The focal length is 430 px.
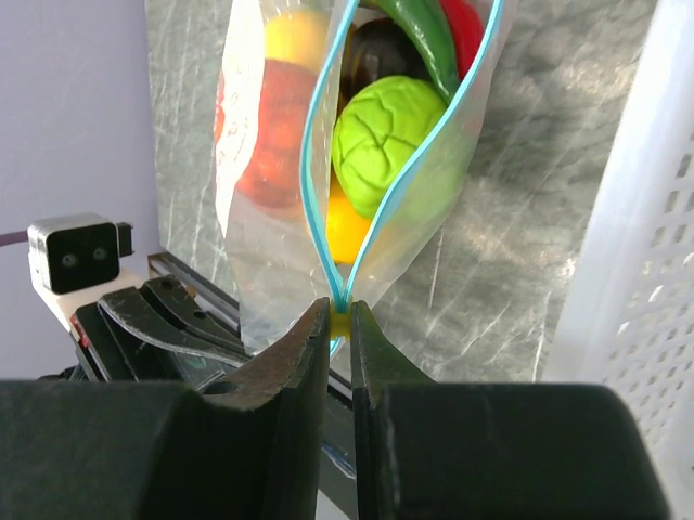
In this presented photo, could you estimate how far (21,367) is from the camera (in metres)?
0.609

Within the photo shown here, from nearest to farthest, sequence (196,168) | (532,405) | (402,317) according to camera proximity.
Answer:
1. (532,405)
2. (402,317)
3. (196,168)

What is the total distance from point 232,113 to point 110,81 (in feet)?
1.484

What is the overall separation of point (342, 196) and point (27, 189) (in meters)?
0.512

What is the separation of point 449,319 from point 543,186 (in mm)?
109

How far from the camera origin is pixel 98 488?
29mm

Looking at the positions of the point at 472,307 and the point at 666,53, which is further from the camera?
the point at 472,307

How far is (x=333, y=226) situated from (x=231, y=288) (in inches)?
11.43

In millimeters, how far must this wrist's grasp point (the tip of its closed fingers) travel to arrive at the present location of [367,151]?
103

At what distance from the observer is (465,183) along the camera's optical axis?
0.876ft

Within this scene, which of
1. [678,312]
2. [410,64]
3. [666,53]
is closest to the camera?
[666,53]

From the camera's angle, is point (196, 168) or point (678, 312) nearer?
point (678, 312)

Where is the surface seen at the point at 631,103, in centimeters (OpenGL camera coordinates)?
(7.2, 4.0, -11.0)

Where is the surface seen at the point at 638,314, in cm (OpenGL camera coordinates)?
(9.1, -1.8, -13.5)

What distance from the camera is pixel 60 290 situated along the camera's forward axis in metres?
0.262

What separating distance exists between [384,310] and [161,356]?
164 mm

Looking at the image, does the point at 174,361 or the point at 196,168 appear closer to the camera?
the point at 174,361

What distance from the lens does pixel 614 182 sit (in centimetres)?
11.6

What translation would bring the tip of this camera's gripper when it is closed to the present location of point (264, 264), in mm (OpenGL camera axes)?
(-52, 14, -116)

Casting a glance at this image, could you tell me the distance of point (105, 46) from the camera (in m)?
0.561

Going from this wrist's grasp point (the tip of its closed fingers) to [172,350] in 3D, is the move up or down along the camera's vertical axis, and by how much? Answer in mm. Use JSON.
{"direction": "down", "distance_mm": 32}

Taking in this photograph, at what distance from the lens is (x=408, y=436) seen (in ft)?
0.103

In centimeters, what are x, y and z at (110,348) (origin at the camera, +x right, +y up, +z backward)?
(-14.1, -5.2, -24.2)

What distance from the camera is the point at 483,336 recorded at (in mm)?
277

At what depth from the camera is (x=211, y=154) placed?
1.626 ft

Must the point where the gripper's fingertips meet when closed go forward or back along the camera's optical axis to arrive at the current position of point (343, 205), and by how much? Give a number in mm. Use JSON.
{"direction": "forward", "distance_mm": 114}

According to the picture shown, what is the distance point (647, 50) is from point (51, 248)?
295 mm
